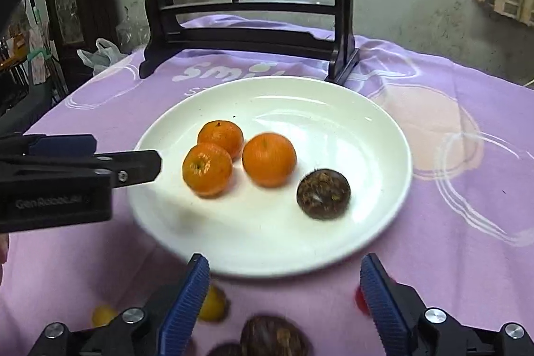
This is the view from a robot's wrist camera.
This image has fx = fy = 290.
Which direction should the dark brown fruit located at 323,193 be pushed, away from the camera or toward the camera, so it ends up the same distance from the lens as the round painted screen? away from the camera
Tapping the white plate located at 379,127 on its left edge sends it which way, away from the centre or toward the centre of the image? away from the centre
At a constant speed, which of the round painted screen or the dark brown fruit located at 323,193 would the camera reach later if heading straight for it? the round painted screen
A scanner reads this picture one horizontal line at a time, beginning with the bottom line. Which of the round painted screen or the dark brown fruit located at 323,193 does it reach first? the dark brown fruit
